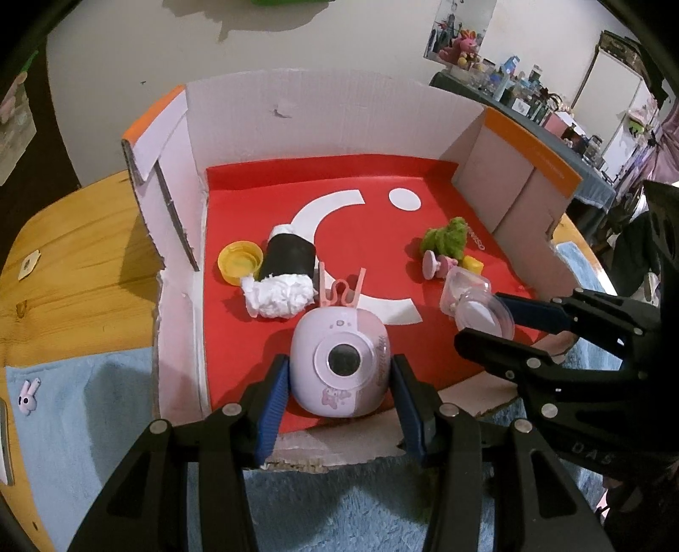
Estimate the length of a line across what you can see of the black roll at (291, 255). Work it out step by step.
Physical span ≈ 3.3 cm
Opposite edges: (263, 257), (315, 255)
Span in pixels = sqrt((315 - 263)^2 + (257 - 255)^2) = 52 px
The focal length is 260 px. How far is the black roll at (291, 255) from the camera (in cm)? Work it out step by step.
Depth = focal length * physical span / span in pixels = 260 * 3.3 / 52 = 16.5 cm
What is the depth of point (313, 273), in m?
0.161
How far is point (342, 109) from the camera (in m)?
0.174
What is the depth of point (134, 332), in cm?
13.5
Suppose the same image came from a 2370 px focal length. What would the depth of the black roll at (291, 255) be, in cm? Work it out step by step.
Depth = focal length * physical span / span in pixels = 2370 * 3.3 / 52 = 150.4 cm
